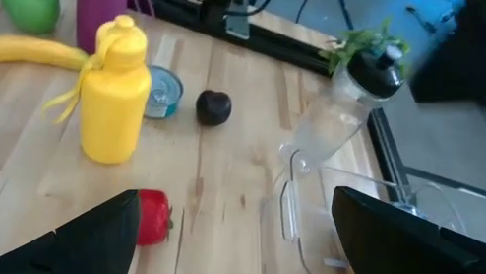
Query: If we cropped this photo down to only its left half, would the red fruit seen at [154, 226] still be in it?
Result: yes
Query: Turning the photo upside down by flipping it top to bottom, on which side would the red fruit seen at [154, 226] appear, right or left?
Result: left
